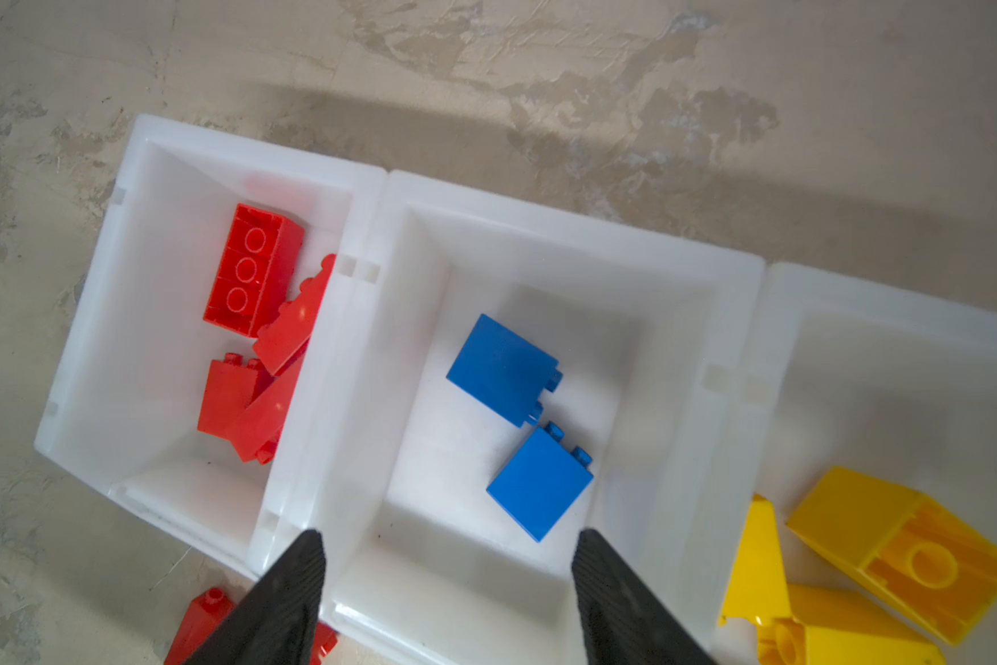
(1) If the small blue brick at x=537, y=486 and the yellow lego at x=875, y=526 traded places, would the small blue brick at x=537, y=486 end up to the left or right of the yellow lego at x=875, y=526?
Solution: right
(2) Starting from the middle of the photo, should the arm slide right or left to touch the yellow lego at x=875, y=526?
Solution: right
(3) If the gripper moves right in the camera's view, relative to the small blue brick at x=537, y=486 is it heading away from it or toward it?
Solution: toward it
